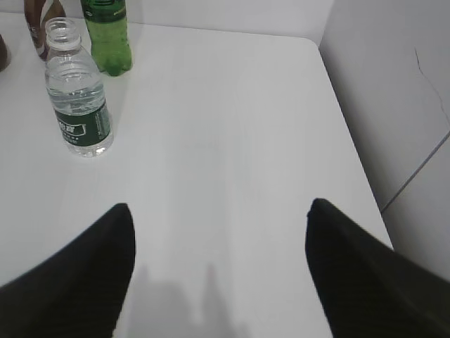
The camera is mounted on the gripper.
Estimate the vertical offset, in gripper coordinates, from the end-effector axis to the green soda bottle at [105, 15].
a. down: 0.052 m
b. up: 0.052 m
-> b
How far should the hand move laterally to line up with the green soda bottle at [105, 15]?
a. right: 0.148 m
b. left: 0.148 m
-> b
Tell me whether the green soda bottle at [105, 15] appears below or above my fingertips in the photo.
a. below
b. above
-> b
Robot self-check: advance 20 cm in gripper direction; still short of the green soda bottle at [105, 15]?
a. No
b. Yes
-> b
